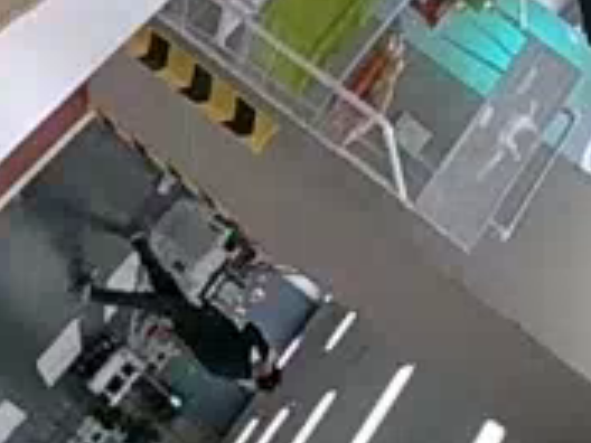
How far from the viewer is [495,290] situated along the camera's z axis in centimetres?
245.1

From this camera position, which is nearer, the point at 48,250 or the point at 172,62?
the point at 172,62

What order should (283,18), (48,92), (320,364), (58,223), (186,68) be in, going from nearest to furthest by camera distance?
(48,92) → (283,18) → (186,68) → (58,223) → (320,364)

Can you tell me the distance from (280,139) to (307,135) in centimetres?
9.2

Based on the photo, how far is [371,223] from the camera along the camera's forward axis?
8.101 feet

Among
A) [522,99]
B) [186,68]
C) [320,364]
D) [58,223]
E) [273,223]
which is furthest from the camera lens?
[320,364]

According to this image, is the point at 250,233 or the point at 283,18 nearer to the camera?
the point at 283,18

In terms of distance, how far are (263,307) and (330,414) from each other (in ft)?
13.388

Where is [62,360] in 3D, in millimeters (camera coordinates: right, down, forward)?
(-2379, 1414, 7275)

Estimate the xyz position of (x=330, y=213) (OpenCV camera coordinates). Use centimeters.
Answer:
(11.5, -3.2, 258.1)

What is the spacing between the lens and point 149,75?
2.606 m

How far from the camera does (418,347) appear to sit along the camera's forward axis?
302.0cm

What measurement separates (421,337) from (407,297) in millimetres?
284

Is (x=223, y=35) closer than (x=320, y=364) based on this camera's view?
Yes

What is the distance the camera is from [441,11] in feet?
6.860

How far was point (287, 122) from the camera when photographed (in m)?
2.480

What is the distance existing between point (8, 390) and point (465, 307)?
475.9 centimetres

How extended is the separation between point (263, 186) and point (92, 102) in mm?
943

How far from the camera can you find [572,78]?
220.5 cm

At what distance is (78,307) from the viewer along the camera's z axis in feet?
20.339

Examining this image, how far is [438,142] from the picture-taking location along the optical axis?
260.1 centimetres

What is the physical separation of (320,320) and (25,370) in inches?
270.72

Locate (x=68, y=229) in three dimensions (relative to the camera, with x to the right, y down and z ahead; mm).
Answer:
(-1361, 50, 4258)
